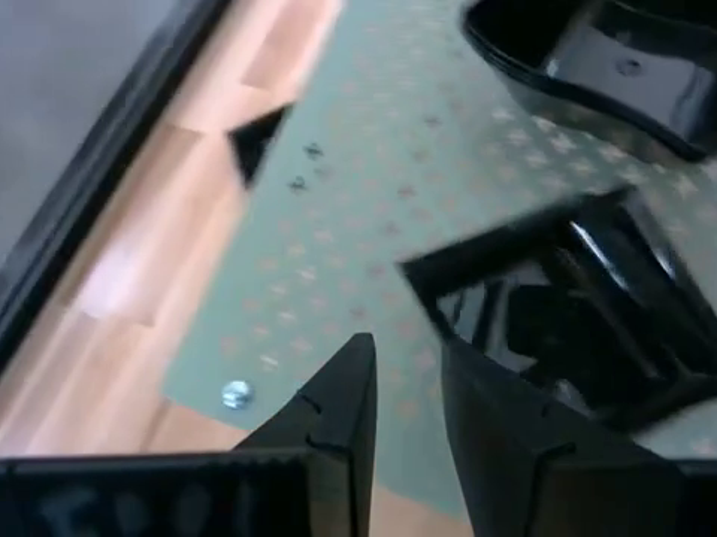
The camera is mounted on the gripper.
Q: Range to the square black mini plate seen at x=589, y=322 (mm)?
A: 133 millimeters.
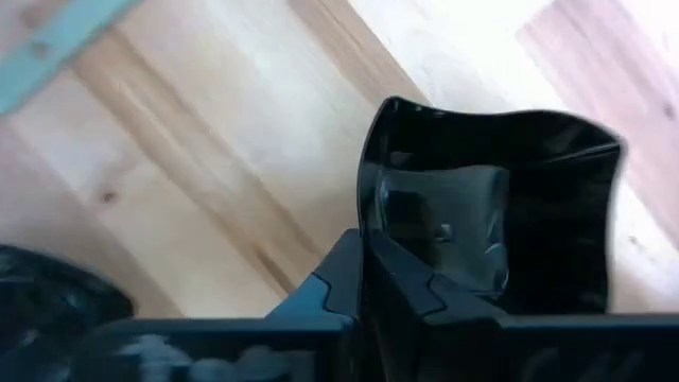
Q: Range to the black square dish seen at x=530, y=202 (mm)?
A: 132 millimeters.
